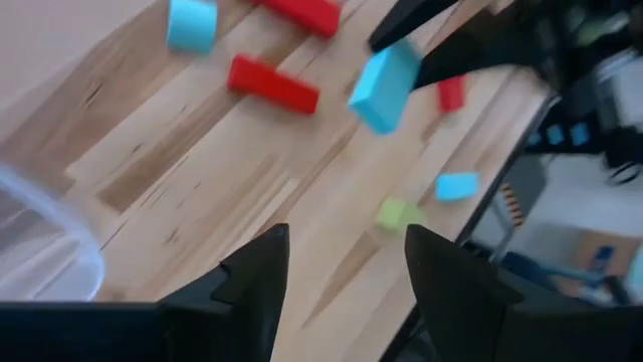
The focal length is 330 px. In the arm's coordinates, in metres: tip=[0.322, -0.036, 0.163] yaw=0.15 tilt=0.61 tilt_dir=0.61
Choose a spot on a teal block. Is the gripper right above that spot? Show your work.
Teal block: pixel (186, 31)
Where the gripper would land: (218, 191)
Error right in the picture ≈ -0.023 m
Error up in the picture ≈ 0.115 m
Picture right, in the arm's axes = (cos(yaw), sin(yaw)) = (cos(0.15), sin(0.15)) = (0.989, 0.149)
Picture up, in the arm's axes = (-sin(yaw), cos(yaw)) = (-0.149, 0.989)
Move = error right × picture right + error up × picture up = -0.023 × (0.989, 0.149) + 0.115 × (-0.149, 0.989) = (-0.040, 0.110) m
Goal = tip + move = (0.322, -0.036) + (-0.040, 0.110) = (0.282, 0.074) m
Distance to move = √((-0.040)² + 0.110²) = 0.117 m
Lined up (within 0.02 m)? 0.117 ≥ 0.02, so no
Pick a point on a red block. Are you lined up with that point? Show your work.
Red block: pixel (255, 78)
Where the gripper would land: (218, 191)
Error right in the picture ≈ 0.026 m
Error up in the picture ≈ 0.088 m
Picture right, in the arm's axes = (cos(yaw), sin(yaw)) = (cos(0.15), sin(0.15)) = (0.989, 0.149)
Picture up, in the arm's axes = (-sin(yaw), cos(yaw)) = (-0.149, 0.989)
Move = error right × picture right + error up × picture up = 0.026 × (0.989, 0.149) + 0.088 × (-0.149, 0.989) = (0.013, 0.091) m
Goal = tip + move = (0.322, -0.036) + (0.013, 0.091) = (0.335, 0.055) m
Distance to move = √(0.013² + 0.091²) = 0.092 m
Lined up (within 0.02 m)? 0.092 ≥ 0.02, so no
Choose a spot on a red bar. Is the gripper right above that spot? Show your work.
Red bar: pixel (452, 91)
Where the gripper would land: (218, 191)
Error right in the picture ≈ 0.267 m
Error up in the picture ≈ 0.103 m
Picture right, in the arm's axes = (cos(yaw), sin(yaw)) = (cos(0.15), sin(0.15)) = (0.989, 0.149)
Picture up, in the arm's axes = (-sin(yaw), cos(yaw)) = (-0.149, 0.989)
Move = error right × picture right + error up × picture up = 0.267 × (0.989, 0.149) + 0.103 × (-0.149, 0.989) = (0.249, 0.142) m
Goal = tip + move = (0.322, -0.036) + (0.249, 0.142) = (0.571, 0.106) m
Distance to move = √(0.249² + 0.142²) = 0.287 m
Lined up (within 0.02 m)? 0.287 ≥ 0.02, so no
